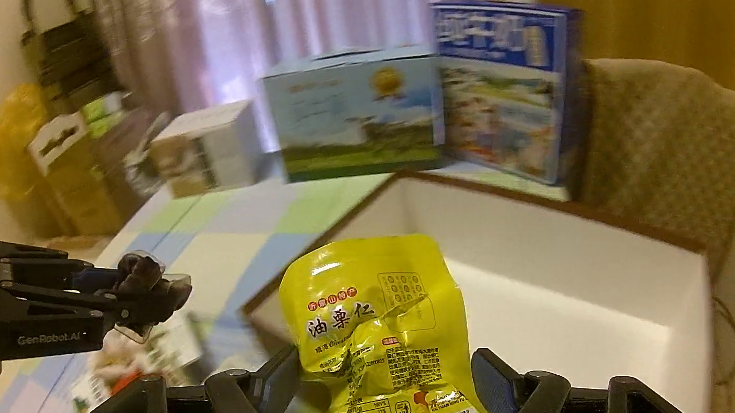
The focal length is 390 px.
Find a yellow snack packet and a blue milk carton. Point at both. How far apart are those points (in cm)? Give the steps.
Yellow snack packet: at (375, 311), depth ≈ 13.5 cm
Blue milk carton: at (511, 67), depth ≈ 50.3 cm
Difference across the image ≈ 35.4 cm
Depth difference = 50.3 − 13.5 = 36.8 cm
Distance = √(difference across the image² + depth difference²) = √(35.4² + 36.8²) = 51.1 cm
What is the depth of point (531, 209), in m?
0.368
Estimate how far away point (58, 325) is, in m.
0.124
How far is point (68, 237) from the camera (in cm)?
121.5
